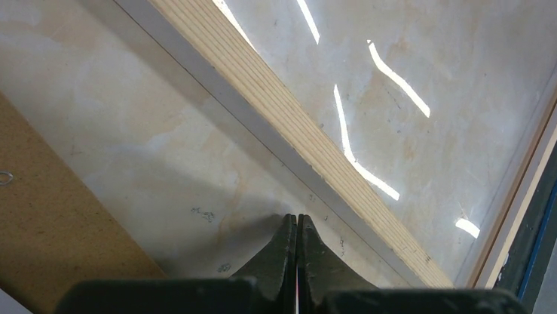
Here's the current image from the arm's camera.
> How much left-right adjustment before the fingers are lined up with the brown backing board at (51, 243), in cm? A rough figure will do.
Maybe 7 centimetres to the left.
